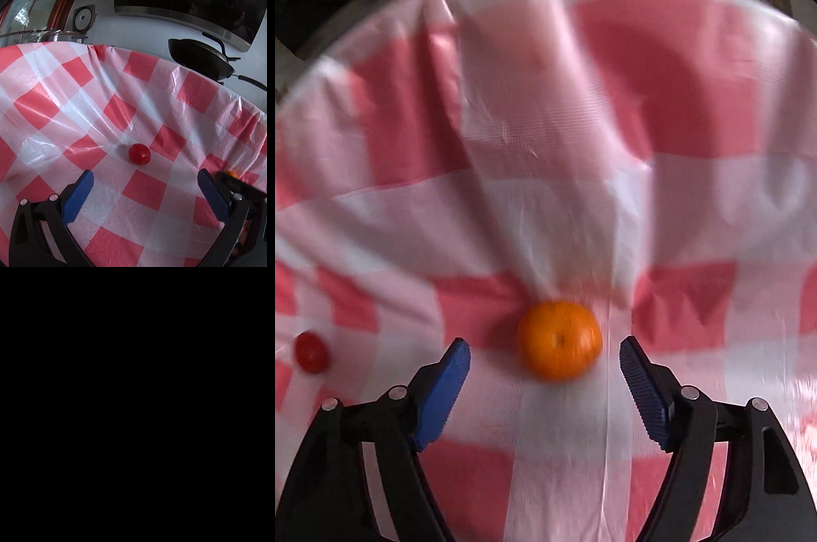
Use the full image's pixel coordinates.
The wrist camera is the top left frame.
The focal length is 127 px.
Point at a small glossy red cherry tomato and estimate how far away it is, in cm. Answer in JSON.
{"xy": [140, 153], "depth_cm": 20.0}
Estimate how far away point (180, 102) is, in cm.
20.8
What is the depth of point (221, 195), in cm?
6.5
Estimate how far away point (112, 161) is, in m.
0.203
